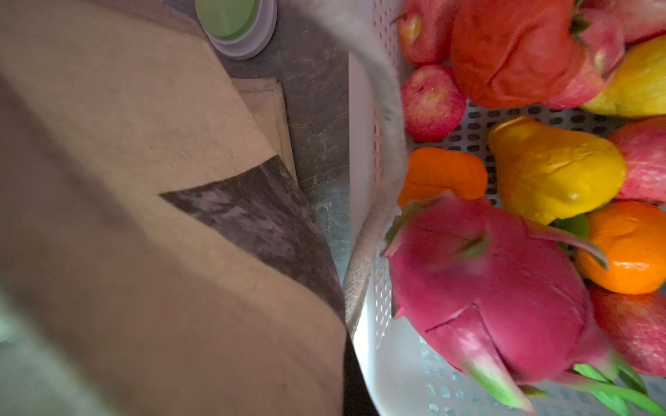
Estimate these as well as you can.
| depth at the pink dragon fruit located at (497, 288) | 10.3 cm |
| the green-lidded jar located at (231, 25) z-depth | 23.9 cm |
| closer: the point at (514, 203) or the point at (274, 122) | the point at (514, 203) |
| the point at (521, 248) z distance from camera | 10.9 cm |
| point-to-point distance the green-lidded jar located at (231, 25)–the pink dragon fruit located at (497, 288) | 30.1 cm |
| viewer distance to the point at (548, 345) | 10.2 cm |
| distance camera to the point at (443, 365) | 19.2 cm |
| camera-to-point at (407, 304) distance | 13.0 cm |
